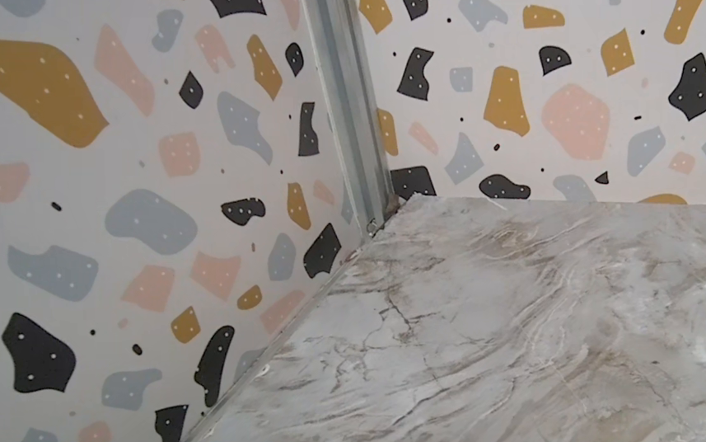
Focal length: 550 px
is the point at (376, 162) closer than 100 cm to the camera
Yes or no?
Yes.
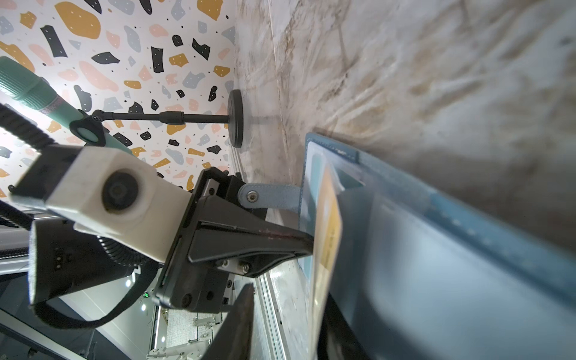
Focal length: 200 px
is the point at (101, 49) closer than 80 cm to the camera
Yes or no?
Yes.
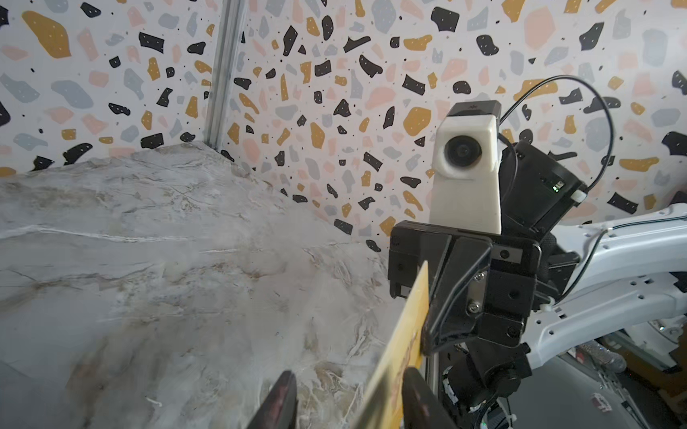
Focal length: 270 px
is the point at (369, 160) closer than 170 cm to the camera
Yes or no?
Yes.
